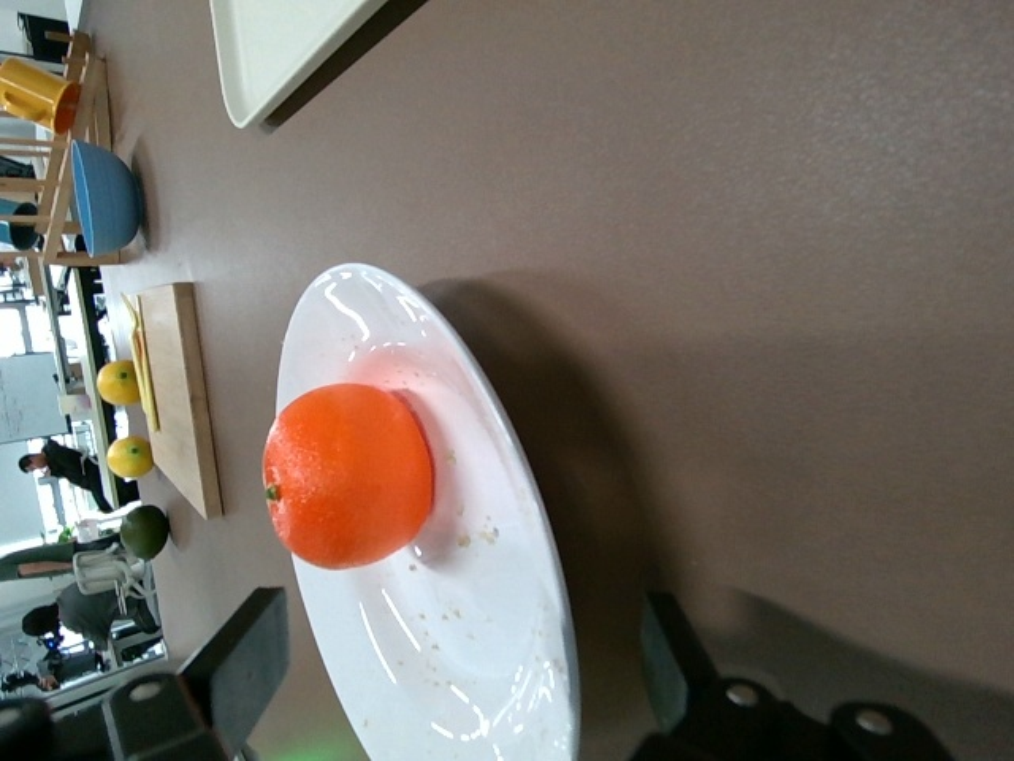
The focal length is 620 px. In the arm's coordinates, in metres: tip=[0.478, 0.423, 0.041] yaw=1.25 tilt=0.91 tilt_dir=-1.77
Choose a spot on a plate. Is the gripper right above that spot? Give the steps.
Plate: at (476, 666)
Going straight down, the gripper lands at: (596, 552)
Error right in the picture ≈ -0.053 m
Error up in the picture ≈ -0.067 m
Picture right, in the arm's axes = (cos(yaw), sin(yaw)) = (cos(1.25), sin(1.25)) = (0.315, 0.949)
Picture up, in the arm's axes = (-sin(yaw), cos(yaw)) = (-0.949, 0.315)
Move = error right × picture right + error up × picture up = -0.053 × (0.315, 0.949) + (-0.067) × (-0.949, 0.315) = (0.047, -0.071) m
New position = tip + move = (0.478, 0.423) + (0.047, -0.071) = (0.525, 0.352) m
Length of the move = √(0.047² + (-0.071)²) = 0.085 m
Lined up (within 0.02 m)? 0.085 ≥ 0.02, so no
